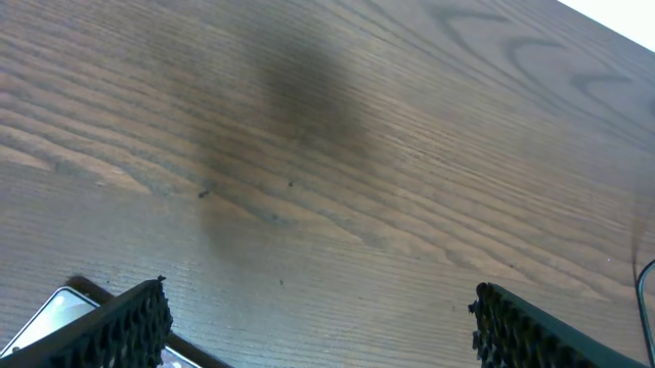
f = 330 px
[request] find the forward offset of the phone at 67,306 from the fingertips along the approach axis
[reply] It's 2.8 in.
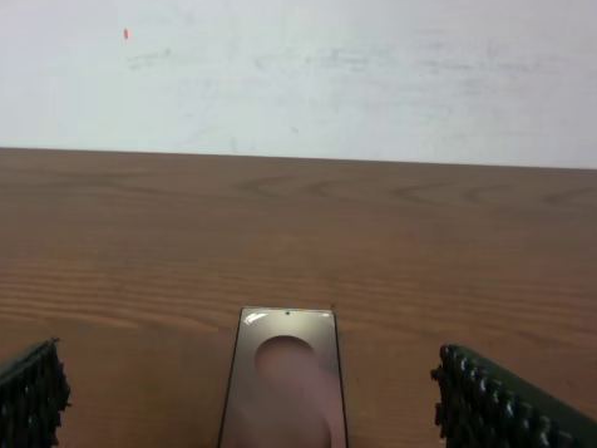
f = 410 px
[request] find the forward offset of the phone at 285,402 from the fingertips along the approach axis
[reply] It's 4.7 in.
